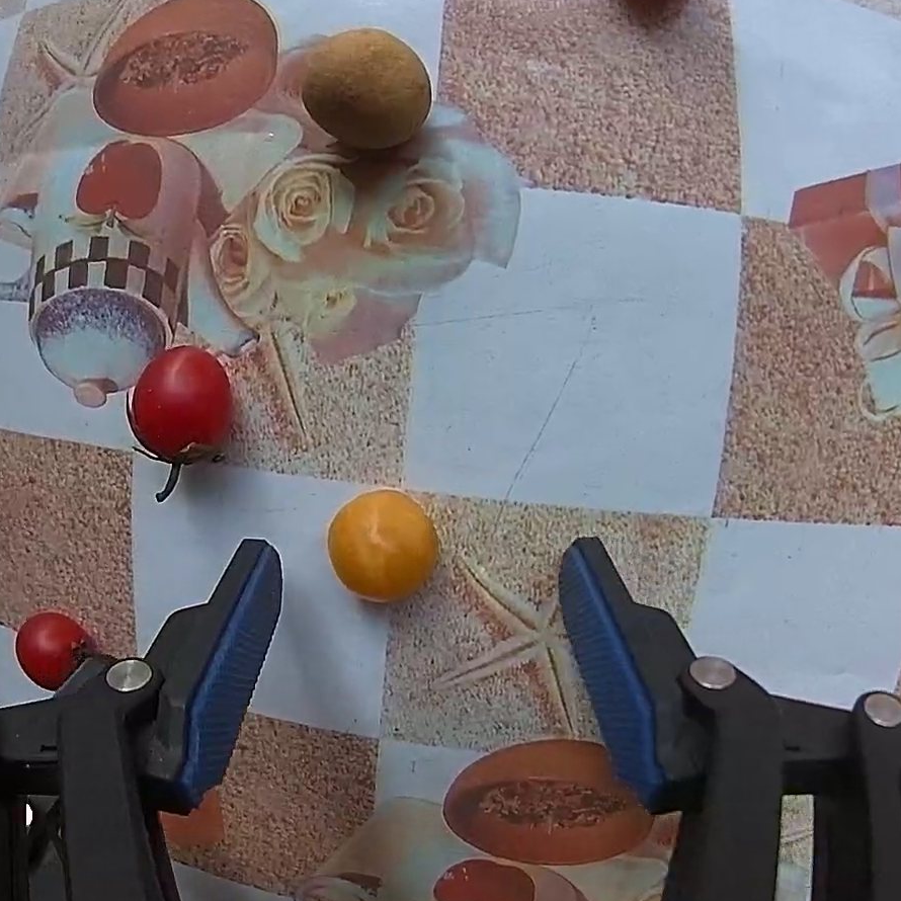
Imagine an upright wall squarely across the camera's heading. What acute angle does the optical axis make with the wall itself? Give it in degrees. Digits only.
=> 10
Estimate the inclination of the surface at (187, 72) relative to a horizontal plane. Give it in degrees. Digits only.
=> 0
